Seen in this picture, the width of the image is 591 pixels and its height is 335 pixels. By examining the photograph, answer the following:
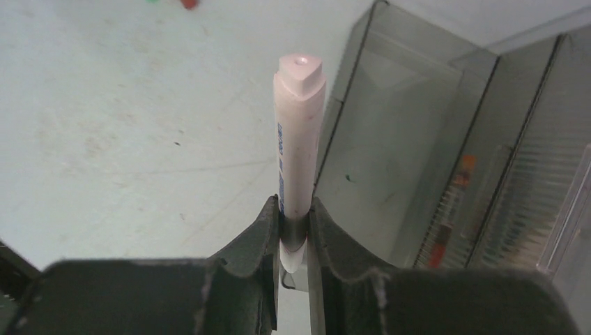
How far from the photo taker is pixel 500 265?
179 millimetres

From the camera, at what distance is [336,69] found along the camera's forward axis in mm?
284

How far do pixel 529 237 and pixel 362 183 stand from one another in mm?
149

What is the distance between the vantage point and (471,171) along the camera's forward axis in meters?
0.238

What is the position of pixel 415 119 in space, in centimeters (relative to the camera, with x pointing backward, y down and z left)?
(-30.2, -4.8, -11.8)

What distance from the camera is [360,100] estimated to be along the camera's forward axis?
291 millimetres

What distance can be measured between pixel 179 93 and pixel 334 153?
15.1 centimetres

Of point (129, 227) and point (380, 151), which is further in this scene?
point (380, 151)

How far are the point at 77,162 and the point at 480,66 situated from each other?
362mm

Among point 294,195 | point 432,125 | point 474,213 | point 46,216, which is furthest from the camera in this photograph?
point 432,125

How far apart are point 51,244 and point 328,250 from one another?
0.920 feet

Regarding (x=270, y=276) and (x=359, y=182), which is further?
(x=359, y=182)

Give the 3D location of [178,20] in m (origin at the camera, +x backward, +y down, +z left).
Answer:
(-0.255, -0.125, 0.102)

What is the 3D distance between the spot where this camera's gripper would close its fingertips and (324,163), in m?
0.145

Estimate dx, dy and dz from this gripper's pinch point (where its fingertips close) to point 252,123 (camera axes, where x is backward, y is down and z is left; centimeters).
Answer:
(-12.5, -5.7, 4.0)

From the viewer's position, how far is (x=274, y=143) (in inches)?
11.01

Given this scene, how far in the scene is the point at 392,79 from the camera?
0.295 metres

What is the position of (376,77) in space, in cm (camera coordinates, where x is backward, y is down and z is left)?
(-29.1, -8.8, -7.6)

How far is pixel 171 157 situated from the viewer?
0.264m

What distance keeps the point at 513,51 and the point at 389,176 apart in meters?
0.145

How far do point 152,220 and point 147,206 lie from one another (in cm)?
1.3

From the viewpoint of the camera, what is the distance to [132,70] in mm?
252

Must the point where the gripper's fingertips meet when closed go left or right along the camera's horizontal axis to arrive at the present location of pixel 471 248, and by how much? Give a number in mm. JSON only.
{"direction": "right", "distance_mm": 120}

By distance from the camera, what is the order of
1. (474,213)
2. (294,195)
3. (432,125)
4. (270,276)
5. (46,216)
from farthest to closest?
(432,125) → (46,216) → (474,213) → (294,195) → (270,276)

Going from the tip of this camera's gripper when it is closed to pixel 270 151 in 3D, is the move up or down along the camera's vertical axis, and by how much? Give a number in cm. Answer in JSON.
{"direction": "up", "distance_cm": 3.2}

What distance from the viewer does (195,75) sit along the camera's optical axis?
0.261 metres
